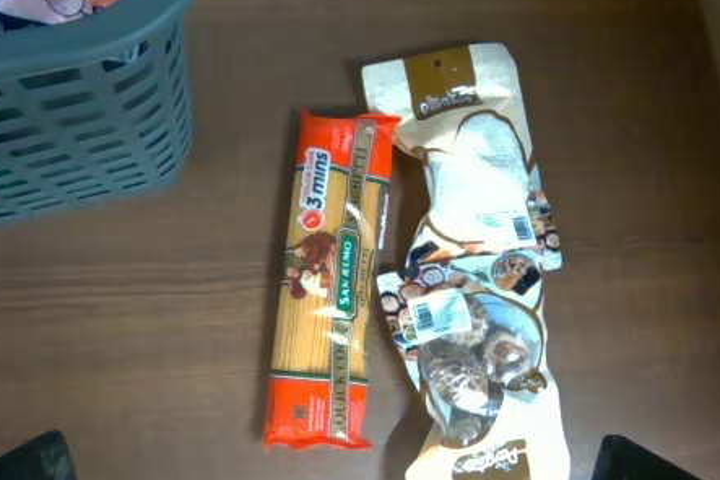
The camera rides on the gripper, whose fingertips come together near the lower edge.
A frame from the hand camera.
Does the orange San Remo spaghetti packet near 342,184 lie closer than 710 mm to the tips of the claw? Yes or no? Yes
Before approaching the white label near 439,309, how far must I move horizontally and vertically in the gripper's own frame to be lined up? 9.0 cm to the right and 15.6 cm down
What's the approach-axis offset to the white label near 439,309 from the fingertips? 33.7 cm
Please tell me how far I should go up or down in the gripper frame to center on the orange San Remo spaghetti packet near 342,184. 5.5 cm down
